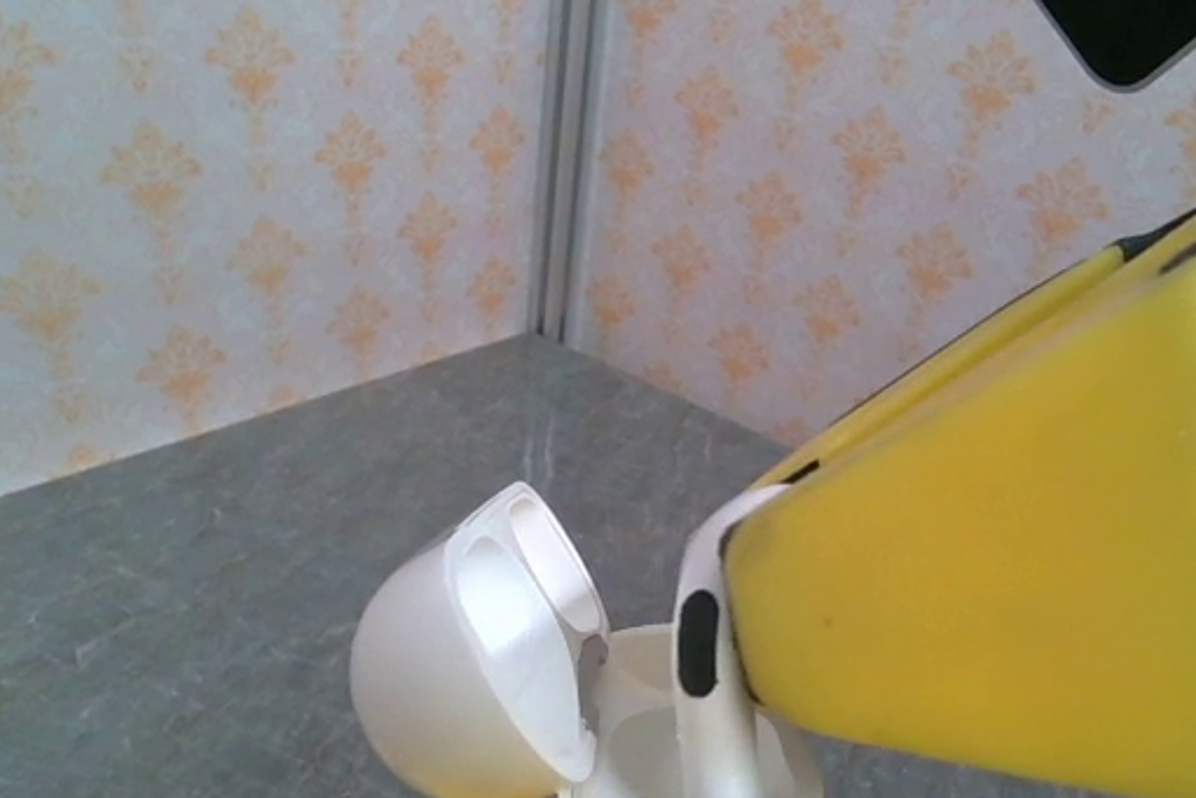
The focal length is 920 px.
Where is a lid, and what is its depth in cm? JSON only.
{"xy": [469, 642], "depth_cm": 6.3}
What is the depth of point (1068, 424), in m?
0.053
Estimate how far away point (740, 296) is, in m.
0.766
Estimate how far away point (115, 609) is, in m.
0.457
